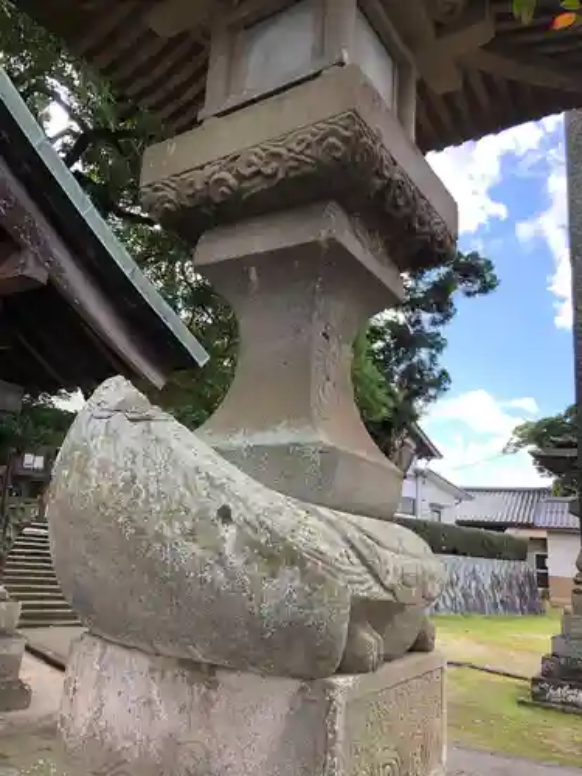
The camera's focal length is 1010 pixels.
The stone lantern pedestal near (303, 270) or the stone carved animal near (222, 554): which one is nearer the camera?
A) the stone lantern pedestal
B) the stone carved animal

B

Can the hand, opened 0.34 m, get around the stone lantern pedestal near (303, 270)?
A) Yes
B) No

B

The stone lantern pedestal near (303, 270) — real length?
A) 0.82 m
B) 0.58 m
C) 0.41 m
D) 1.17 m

D

